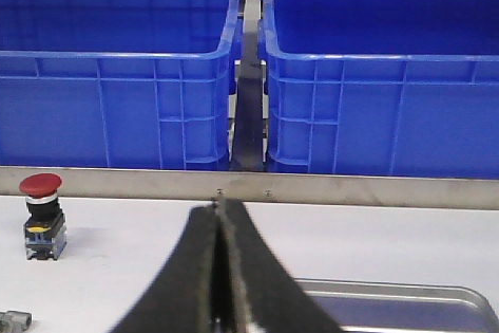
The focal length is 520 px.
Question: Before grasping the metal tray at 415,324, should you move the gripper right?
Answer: Yes.

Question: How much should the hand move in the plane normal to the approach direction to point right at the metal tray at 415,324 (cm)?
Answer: 16 to the right and 24 down

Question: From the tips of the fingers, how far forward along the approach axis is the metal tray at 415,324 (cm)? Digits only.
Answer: 22

